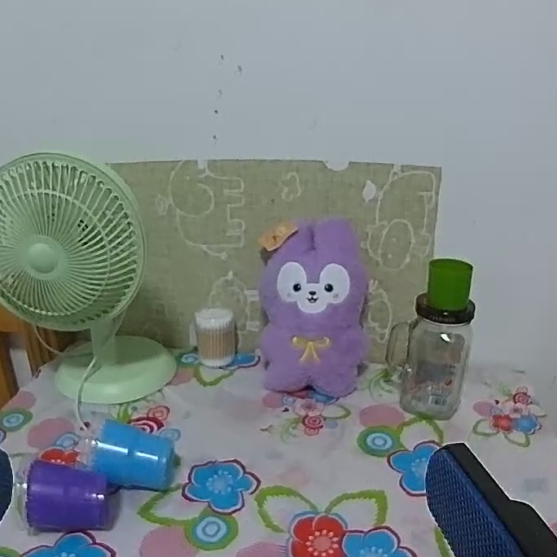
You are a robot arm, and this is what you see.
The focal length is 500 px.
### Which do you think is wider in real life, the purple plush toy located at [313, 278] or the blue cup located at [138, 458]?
The purple plush toy

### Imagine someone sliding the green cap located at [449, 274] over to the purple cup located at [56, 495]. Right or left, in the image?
Left

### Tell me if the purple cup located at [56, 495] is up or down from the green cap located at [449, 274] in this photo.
Down

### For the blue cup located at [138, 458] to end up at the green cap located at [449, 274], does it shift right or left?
Right

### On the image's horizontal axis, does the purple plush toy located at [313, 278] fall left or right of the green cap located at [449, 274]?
Left

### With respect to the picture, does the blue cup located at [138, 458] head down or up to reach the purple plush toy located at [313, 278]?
Up

